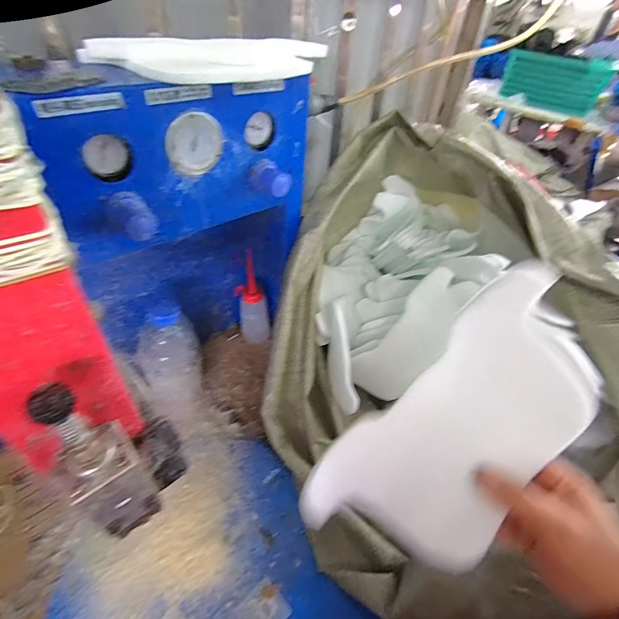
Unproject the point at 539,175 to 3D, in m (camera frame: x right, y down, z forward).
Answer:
(1.188, -0.692, 1.883)

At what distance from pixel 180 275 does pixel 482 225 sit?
1.885ft

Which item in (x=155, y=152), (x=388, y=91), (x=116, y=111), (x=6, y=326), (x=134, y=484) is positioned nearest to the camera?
(x=6, y=326)

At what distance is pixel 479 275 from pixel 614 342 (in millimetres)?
192

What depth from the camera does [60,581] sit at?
0.41 meters

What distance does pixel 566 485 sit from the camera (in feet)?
0.94

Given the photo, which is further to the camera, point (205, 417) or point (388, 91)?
point (388, 91)

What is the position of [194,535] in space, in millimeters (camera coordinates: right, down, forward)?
(-141, 278, 449)

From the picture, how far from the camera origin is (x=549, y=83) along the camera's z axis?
196.4 cm

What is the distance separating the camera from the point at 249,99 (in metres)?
0.38

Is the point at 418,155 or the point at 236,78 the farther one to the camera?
the point at 418,155

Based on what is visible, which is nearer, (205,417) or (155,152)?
(155,152)

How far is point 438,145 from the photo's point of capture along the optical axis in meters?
0.56

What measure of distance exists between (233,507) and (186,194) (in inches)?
15.47

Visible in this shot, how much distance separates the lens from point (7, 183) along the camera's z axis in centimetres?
12.4

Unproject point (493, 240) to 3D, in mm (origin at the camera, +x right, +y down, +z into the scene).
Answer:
(364, -137, 721)

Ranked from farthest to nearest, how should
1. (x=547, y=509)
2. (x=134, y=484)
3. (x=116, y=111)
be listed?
(x=116, y=111) > (x=547, y=509) > (x=134, y=484)

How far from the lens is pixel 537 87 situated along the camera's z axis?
6.559 ft

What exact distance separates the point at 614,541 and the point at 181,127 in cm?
48.6

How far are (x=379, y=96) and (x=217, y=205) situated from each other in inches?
17.76

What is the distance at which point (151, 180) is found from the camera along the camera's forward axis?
0.35 m

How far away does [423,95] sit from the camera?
2.523ft

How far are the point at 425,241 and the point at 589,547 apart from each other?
476 mm
